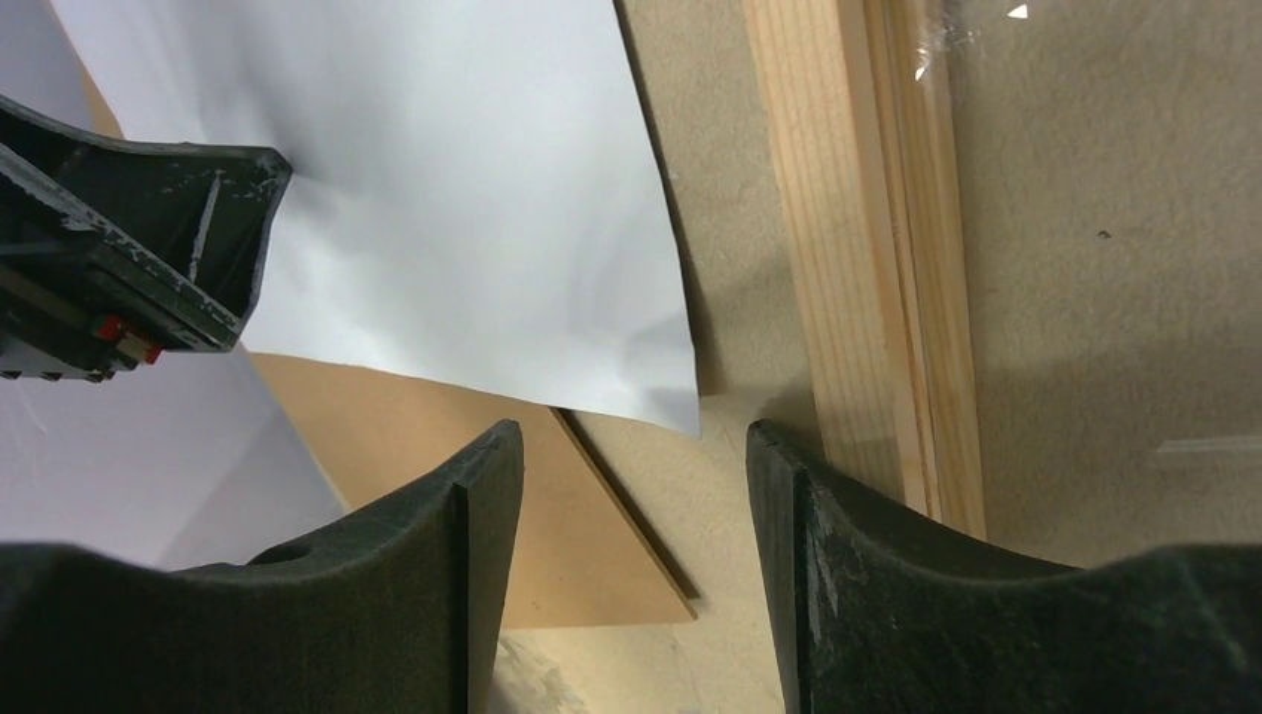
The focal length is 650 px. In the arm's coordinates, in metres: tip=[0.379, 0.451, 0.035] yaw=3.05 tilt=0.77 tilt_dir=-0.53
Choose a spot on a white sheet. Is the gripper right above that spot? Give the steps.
White sheet: at (475, 256)
Going straight down, the gripper lands at: (687, 396)
Error right in the picture: about -0.080 m
Error up in the picture: about 0.016 m
Picture right, in the arm's axes = (cos(yaw), sin(yaw)) = (cos(3.05), sin(3.05)) = (-0.996, 0.091)
Picture up, in the arm's axes = (-sin(yaw), cos(yaw)) = (-0.091, -0.996)
Move = error right * picture right + error up * picture up = -0.080 * (-0.996, 0.091) + 0.016 * (-0.091, -0.996) = (0.078, -0.023) m
Goal = tip + move = (0.379, 0.451) + (0.078, -0.023) = (0.457, 0.428) m
Length of the move = sqrt(0.078^2 + (-0.023)^2) = 0.081 m
Lined up (within 0.02 m)? 0.081 >= 0.02, so no
